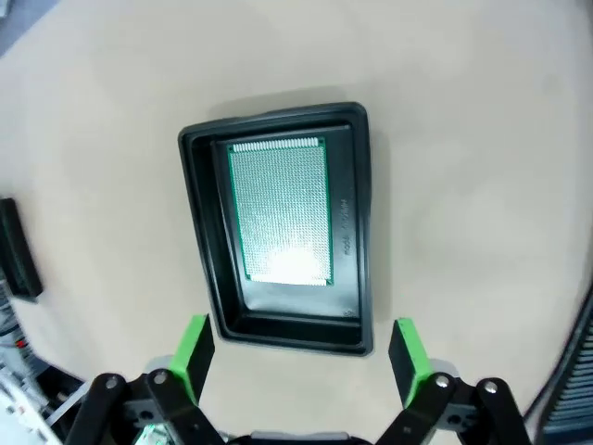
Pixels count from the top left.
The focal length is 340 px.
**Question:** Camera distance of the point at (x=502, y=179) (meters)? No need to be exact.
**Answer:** 0.21 m.

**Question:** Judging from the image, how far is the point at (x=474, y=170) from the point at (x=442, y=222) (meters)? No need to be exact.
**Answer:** 0.05 m.

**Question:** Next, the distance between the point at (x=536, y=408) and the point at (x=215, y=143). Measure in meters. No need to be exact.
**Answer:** 0.41 m.

